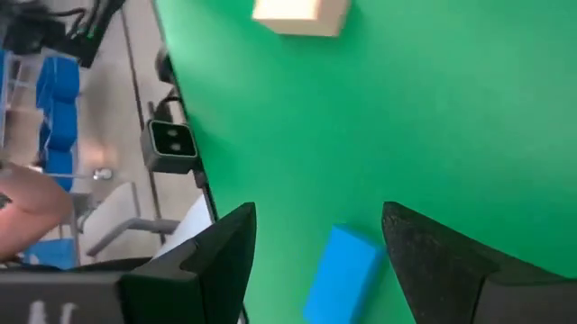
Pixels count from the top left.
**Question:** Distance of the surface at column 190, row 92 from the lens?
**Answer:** 0.319 metres.

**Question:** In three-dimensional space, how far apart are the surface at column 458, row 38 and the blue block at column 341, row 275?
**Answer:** 0.141 metres.

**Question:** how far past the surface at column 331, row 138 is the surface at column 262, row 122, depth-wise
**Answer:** 0.045 metres.

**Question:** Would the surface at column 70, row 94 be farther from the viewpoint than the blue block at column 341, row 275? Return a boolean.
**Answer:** True

